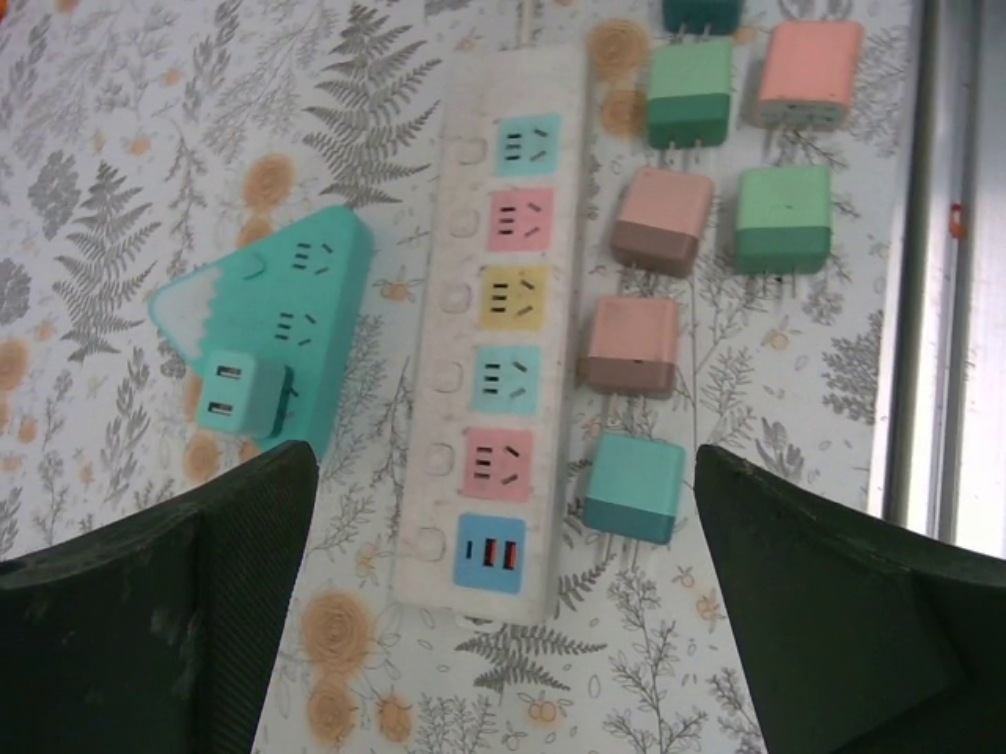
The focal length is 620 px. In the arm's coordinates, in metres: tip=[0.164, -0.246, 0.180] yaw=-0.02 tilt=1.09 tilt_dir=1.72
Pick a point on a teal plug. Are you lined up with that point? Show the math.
Teal plug: pixel (634, 490)
Going straight down, the gripper lands at: (605, 476)
Gap right in the image ≈ 0.013 m
Gap up in the image ≈ -0.007 m
Image right, in the arm's axes = (cos(yaw), sin(yaw)) = (cos(-0.02), sin(-0.02)) = (1.000, -0.020)
Image up, in the arm's axes = (-sin(yaw), cos(yaw)) = (0.020, 1.000)
Move = gap right × image right + gap up × image up = 0.013 × (1.000, -0.020) + (-0.007) × (0.020, 1.000) = (0.013, -0.007) m
New position = tip + move = (0.164, -0.246) + (0.013, -0.007) = (0.177, -0.253) m
Length of the move = √(0.013² + (-0.007)²) = 0.015 m
Lined up (within 0.02 m)? 0.015 < 0.02, so yes
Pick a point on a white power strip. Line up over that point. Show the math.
White power strip: pixel (480, 522)
Going straight down, the gripper lands at: (605, 476)
Gap right in the image ≈ -0.060 m
Gap up in the image ≈ -0.021 m
Image right, in the arm's axes = (cos(yaw), sin(yaw)) = (cos(-0.02), sin(-0.02)) = (1.000, -0.020)
Image up, in the arm's axes = (-sin(yaw), cos(yaw)) = (0.020, 1.000)
Move = gap right × image right + gap up × image up = -0.060 × (1.000, -0.020) + (-0.021) × (0.020, 1.000) = (-0.060, -0.020) m
New position = tip + move = (0.164, -0.246) + (-0.060, -0.020) = (0.104, -0.266) m
Length of the move = √((-0.060)² + (-0.020)²) = 0.063 m
Lined up already (within 0.02 m)? 0.063 ≥ 0.02, so no
